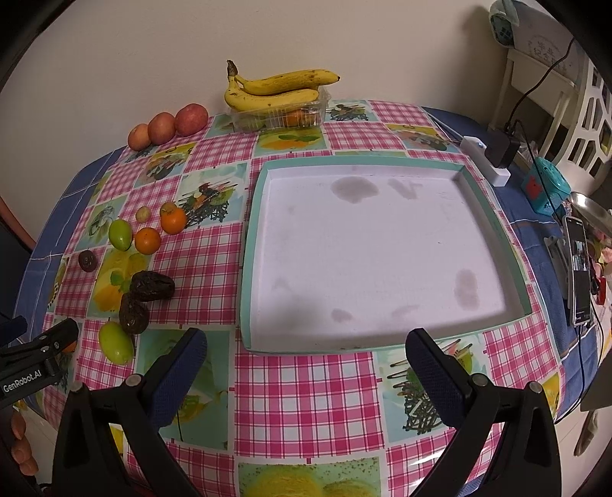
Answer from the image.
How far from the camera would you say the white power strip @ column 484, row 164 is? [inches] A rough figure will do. Looks like 12 in.
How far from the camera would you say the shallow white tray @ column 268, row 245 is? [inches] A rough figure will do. Looks like 10 in.
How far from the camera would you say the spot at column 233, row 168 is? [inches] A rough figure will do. Looks like 13 in.
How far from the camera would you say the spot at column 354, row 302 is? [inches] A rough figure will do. Looks like 8 in.
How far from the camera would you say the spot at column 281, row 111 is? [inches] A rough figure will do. Looks like 13 in.
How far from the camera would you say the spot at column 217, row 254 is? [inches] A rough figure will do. Looks like 10 in.
